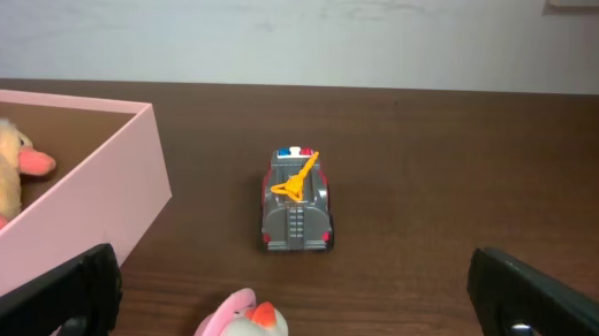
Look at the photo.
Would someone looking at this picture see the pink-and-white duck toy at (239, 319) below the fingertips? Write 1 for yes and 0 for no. 1.
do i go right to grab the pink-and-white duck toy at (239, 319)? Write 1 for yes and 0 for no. 0
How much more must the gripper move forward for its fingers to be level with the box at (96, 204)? 5.5 in more.
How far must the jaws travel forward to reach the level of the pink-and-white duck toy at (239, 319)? I'd say 3.2 in.
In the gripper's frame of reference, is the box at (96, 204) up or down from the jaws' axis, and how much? The gripper should go 3.4 in down.
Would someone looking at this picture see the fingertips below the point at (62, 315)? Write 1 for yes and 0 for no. 0.
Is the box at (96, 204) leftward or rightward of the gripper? The answer is left.
